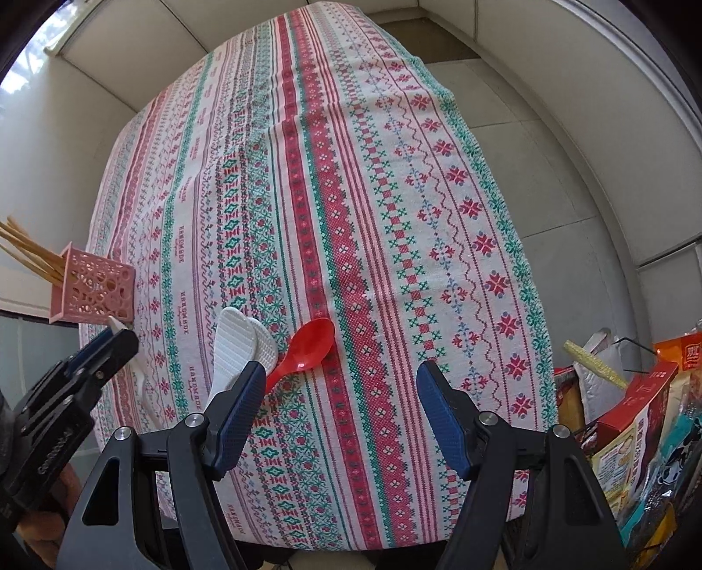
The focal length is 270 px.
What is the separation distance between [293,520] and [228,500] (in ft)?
0.231

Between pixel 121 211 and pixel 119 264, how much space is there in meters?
0.148

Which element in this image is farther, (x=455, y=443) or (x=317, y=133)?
(x=317, y=133)

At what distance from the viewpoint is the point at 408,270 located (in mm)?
179

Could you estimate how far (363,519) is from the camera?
158 millimetres

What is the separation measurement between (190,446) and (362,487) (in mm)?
155

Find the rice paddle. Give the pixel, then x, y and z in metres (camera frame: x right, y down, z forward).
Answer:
(233, 347), at (-0.087, 0.040, 0.199)

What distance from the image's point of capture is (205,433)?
0.068m

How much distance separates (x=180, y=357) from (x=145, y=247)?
0.148m

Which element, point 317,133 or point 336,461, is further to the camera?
point 317,133

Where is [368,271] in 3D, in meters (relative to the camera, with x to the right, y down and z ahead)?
(0.017, -0.017, 0.186)

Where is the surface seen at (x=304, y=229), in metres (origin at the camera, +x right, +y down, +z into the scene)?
(-0.030, -0.052, 0.204)

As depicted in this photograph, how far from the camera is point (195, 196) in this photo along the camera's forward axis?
24.4cm

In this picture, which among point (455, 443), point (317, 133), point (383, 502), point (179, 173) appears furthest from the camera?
point (179, 173)

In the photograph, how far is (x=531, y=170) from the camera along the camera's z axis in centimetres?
45.1

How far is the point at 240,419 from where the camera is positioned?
80mm

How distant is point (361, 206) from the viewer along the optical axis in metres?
0.194

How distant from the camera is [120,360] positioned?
0.123 m
